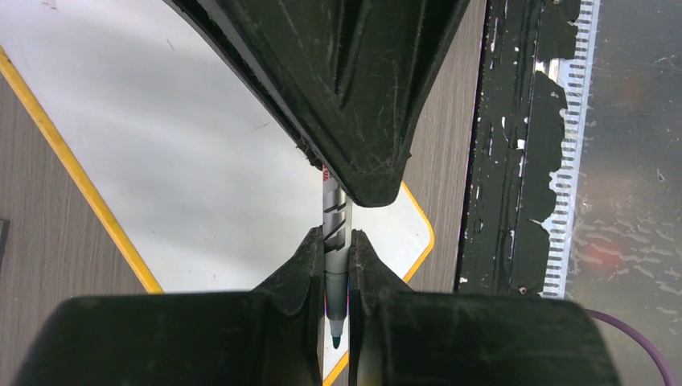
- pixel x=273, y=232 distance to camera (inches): 10.3
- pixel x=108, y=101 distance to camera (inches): 8.7
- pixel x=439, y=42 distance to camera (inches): 3.3
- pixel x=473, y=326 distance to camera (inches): 1.2
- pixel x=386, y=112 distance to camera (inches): 3.6
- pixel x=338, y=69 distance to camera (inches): 3.3
